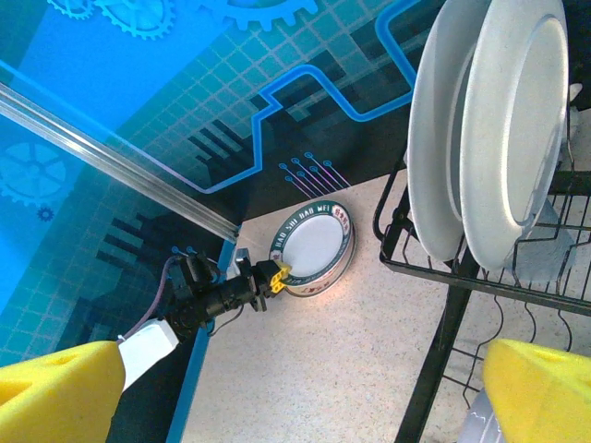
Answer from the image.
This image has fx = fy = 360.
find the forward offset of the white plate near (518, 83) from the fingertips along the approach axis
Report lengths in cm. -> Approximately 14.5 cm.
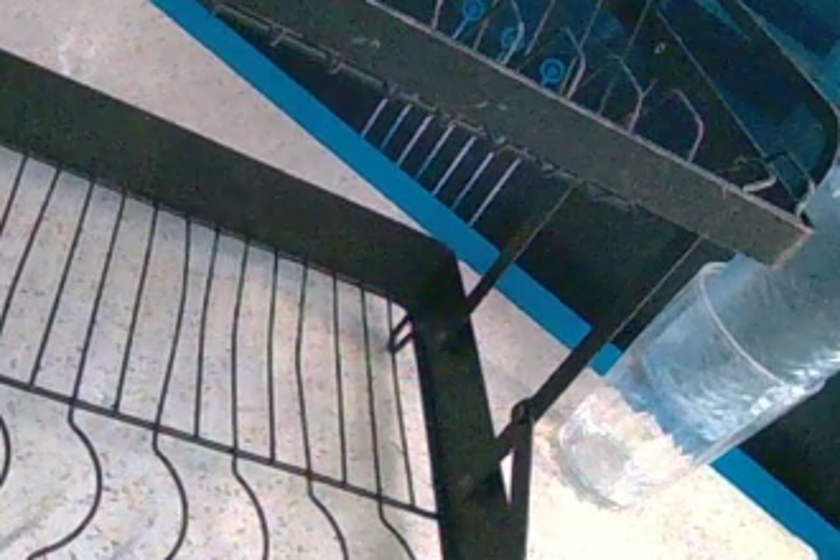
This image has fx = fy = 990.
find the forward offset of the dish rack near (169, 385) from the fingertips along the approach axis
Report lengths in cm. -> Approximately 29.7 cm.
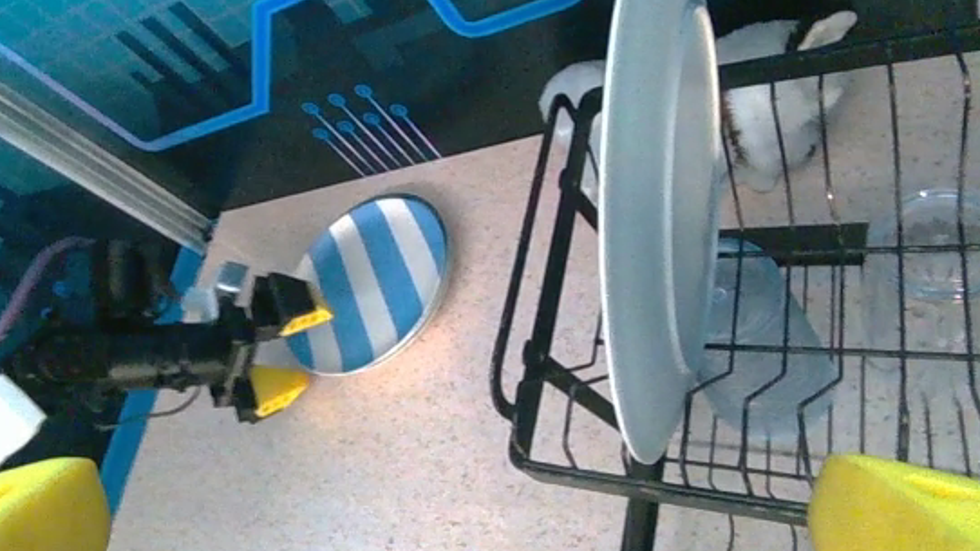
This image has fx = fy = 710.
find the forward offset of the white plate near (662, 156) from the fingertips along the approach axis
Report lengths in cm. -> Approximately 12.6 cm.
